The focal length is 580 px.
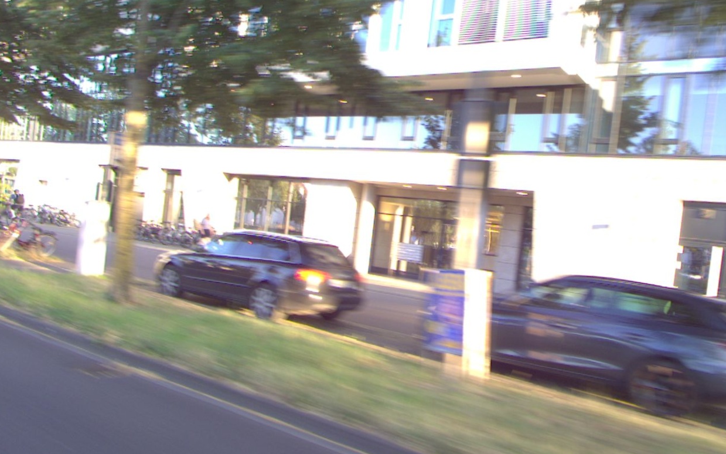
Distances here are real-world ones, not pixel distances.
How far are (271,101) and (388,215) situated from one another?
17356 millimetres

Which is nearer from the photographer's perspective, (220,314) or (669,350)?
(669,350)

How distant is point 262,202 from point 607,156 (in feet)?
61.7

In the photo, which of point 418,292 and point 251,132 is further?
point 251,132

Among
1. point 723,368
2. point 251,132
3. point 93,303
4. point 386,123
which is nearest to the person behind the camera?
point 723,368

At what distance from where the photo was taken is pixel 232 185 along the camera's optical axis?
29.6 metres

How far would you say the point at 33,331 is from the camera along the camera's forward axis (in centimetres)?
757

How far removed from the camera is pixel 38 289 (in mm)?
9137

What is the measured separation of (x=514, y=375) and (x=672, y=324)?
221 cm

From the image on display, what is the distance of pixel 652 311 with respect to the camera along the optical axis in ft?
20.9

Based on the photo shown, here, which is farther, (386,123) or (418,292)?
(418,292)

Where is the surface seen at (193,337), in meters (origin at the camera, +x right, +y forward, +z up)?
(-2.04, 7.30, -1.30)

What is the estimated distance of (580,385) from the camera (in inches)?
291

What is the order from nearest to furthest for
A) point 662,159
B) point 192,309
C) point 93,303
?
point 93,303 → point 192,309 → point 662,159

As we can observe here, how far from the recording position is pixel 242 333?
24.0 ft

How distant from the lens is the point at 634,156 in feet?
55.8

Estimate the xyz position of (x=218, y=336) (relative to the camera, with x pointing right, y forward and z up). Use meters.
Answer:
(-1.72, 7.19, -1.28)

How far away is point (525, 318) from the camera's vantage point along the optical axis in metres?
7.09

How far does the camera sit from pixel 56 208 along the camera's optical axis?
3707cm

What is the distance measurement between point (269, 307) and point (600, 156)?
41.3 feet

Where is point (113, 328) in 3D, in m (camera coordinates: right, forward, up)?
(-2.85, 7.06, -1.14)

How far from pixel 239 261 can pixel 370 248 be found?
15.7 metres

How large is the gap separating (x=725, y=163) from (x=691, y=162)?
89 cm
